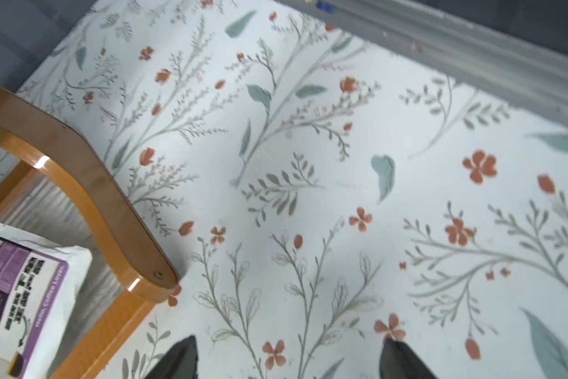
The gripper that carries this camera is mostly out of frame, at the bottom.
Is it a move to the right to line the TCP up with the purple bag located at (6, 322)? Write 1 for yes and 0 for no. 0
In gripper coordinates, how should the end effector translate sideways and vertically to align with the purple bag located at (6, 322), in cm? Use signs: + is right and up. -18.3, -7.3
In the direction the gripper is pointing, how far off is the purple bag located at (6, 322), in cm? 7.3
